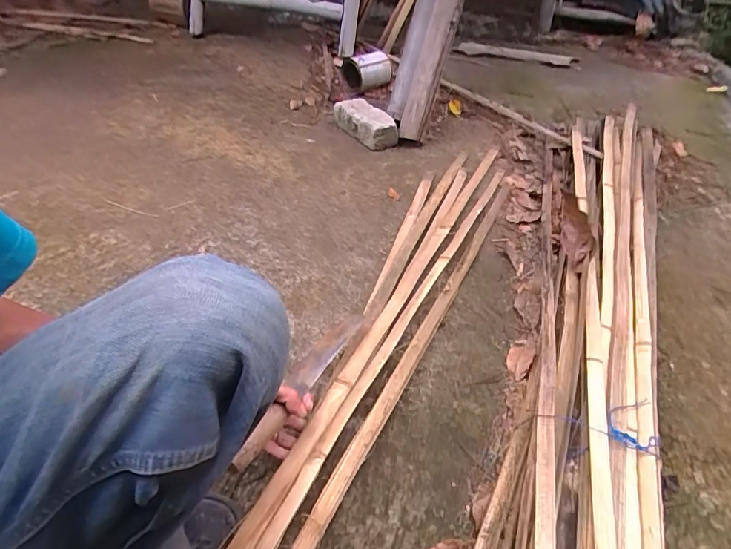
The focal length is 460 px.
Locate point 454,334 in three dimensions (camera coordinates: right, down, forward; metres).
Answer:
(0.153, 0.103, 0.787)

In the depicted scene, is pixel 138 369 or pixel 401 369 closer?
pixel 138 369

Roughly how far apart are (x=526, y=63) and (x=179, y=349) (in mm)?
1716

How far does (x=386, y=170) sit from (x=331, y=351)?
2.082 ft

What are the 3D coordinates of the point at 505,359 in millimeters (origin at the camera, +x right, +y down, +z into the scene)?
(227, 137, 743)

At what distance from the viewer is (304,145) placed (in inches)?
47.40

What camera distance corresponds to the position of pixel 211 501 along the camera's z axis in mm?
558

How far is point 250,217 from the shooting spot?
995 millimetres

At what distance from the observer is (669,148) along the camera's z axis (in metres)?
1.226

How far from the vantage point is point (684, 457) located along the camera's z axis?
24.98 inches

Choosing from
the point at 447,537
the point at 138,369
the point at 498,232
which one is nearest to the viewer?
the point at 138,369

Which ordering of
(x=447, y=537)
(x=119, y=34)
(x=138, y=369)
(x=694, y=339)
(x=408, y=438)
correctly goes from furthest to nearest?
(x=119, y=34) → (x=694, y=339) → (x=408, y=438) → (x=447, y=537) → (x=138, y=369)

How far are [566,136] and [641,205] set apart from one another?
34.5cm

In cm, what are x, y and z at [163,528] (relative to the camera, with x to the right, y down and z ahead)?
(-13.9, 17.5, 31.8)

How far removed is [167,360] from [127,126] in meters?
1.197

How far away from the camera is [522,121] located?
1.286 m

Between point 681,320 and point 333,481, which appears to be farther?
point 681,320

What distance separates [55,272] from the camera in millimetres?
841

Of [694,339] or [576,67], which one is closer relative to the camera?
[694,339]

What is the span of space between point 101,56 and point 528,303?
161.2cm

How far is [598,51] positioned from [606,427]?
5.172 ft

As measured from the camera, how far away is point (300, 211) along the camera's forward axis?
3.379ft

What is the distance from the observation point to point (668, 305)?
83.9 centimetres
